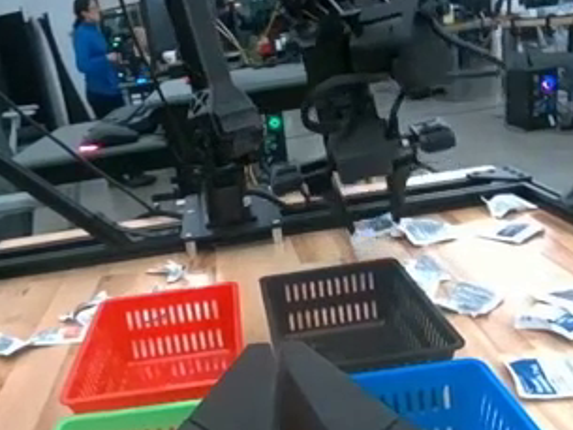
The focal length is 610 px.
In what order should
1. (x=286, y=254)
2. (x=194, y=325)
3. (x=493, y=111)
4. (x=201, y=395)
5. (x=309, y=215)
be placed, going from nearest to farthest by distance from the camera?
(x=201, y=395) → (x=194, y=325) → (x=286, y=254) → (x=309, y=215) → (x=493, y=111)

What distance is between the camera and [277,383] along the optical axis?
0.276 ft

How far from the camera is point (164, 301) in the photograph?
483 mm

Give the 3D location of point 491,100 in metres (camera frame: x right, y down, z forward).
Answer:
(1.435, -0.804, 4.565)

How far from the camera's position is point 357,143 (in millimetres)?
566

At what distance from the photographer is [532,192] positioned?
30.83 inches

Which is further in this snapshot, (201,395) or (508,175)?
(508,175)

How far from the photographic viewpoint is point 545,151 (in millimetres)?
3284

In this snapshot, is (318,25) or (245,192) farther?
(245,192)

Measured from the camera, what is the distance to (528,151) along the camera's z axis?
3.33m

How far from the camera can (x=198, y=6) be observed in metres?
0.70

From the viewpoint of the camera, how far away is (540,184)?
0.80 m

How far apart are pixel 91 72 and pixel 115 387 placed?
3.04m

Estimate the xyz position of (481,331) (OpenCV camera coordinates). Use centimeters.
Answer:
(15.1, 9.2, 48.9)

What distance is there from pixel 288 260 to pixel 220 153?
15.2 centimetres

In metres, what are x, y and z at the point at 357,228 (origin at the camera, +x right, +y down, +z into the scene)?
(0.084, 0.017, 0.759)

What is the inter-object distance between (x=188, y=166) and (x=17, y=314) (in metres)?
0.26

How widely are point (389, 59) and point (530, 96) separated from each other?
136.20 inches

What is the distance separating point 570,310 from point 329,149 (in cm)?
24.0

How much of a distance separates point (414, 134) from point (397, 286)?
0.18m

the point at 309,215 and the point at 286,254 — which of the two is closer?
the point at 286,254

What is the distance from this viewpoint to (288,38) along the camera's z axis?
1.932 ft

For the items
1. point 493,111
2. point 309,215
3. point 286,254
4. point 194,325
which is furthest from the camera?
point 493,111
